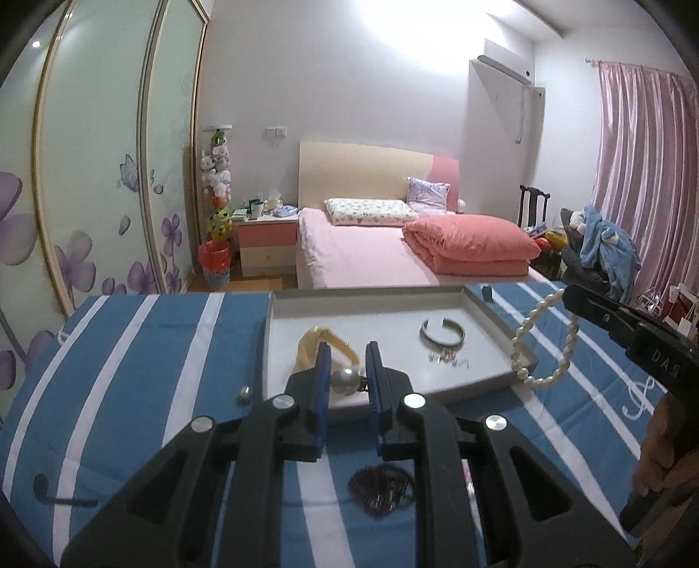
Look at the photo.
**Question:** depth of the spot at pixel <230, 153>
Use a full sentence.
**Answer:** The camera is separated from the spot at pixel <230, 153> by 1.82 metres.

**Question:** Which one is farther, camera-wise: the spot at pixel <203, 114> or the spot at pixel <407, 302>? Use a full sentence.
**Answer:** Of the spot at pixel <203, 114> and the spot at pixel <407, 302>, the more remote from the camera is the spot at pixel <203, 114>.

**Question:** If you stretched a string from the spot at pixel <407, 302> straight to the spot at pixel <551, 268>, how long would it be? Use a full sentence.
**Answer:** The 3D distance between the spot at pixel <407, 302> and the spot at pixel <551, 268> comes to 2.46 metres.

